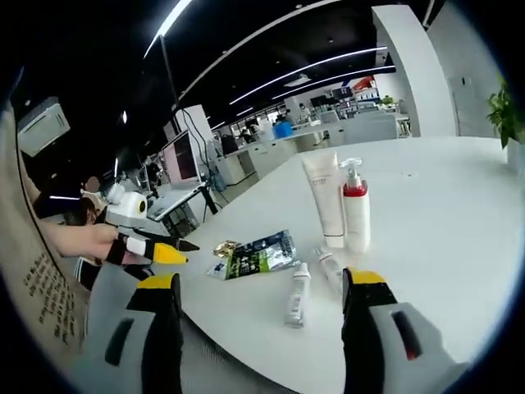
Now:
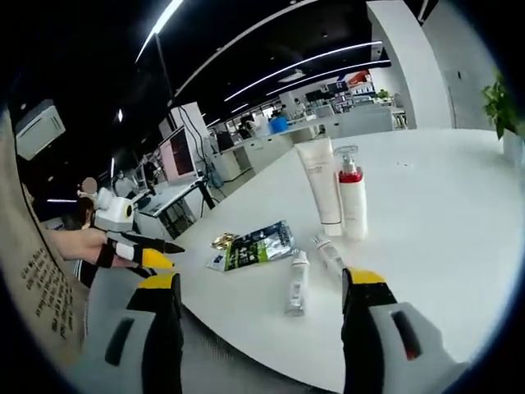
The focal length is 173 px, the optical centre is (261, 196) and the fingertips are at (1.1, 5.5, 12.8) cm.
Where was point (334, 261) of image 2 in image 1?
[335, 275]
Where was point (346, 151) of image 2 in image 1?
[351, 164]
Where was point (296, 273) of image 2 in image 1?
[297, 285]
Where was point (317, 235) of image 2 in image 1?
[319, 247]
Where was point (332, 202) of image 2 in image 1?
[335, 214]
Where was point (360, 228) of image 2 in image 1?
[362, 241]
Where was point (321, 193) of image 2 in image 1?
[325, 205]
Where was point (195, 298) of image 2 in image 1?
[194, 304]
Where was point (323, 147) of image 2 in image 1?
[328, 159]
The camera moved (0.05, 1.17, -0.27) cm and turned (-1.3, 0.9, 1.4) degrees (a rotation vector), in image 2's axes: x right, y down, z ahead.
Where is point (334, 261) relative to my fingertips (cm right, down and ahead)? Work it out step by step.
Match in image 1: (335, 275)
Lens distortion: too large to triangulate
Estimated depth ≈ 22.5 cm
Right of the camera ≈ 10.7 cm
Down from the camera ≈ 9.7 cm
Offset = (right, down, depth) - fingertips = (10.7, 9.7, 22.5) - (1.1, 5.5, 12.8) = (9.6, 4.2, 9.7) cm
Between the fingers? no
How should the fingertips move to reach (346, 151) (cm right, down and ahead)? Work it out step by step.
Match in image 1: (351, 164)
Lens distortion: too large to triangulate
Estimated depth ≈ 22.9 cm
Right of the camera ≈ 12.7 cm
Down from the camera ≈ -6.6 cm
Offset = (right, down, depth) - fingertips = (12.7, -6.6, 22.9) - (1.1, 5.5, 12.8) = (11.6, -12.1, 10.1) cm
Between the fingers? no
